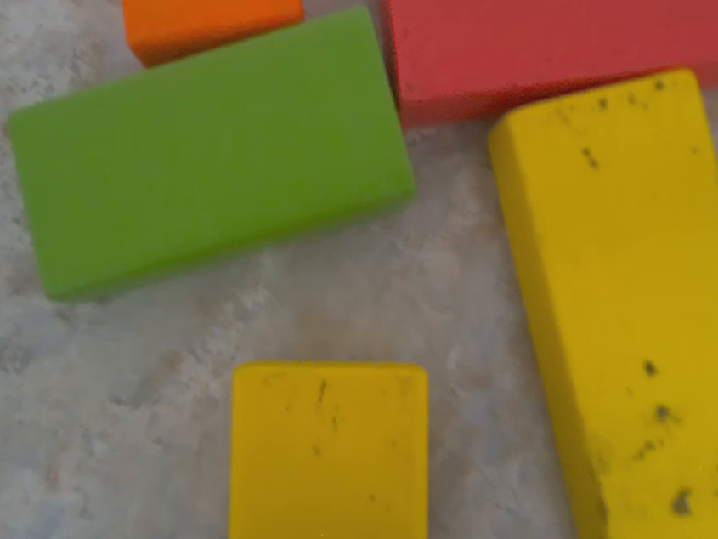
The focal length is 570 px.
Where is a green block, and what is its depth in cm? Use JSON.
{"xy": [245, 147], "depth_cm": 8.4}
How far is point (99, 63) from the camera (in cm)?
9.8
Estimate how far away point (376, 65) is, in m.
0.083
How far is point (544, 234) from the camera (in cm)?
8.3
